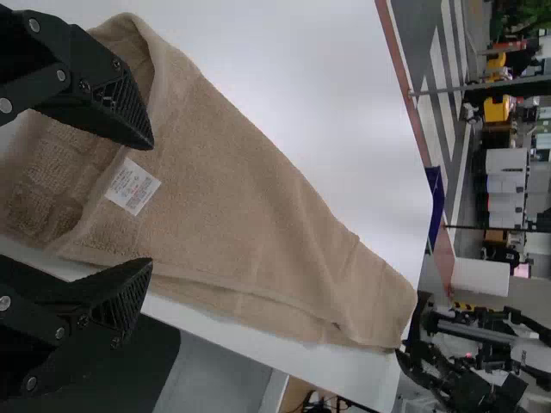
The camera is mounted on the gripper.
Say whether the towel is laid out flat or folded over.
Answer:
Folded over
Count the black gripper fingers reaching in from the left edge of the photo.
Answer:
Two
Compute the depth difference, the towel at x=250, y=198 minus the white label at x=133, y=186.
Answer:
Measured from the camera, the towel at x=250, y=198 sits behind the white label at x=133, y=186 by 10.2cm.
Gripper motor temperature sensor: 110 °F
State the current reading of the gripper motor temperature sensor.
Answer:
The gripper motor temperature sensor reads 110 °F.
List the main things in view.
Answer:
Tan towel with a white label, white table, black gripper fingers, black robotic equipment, white boxes
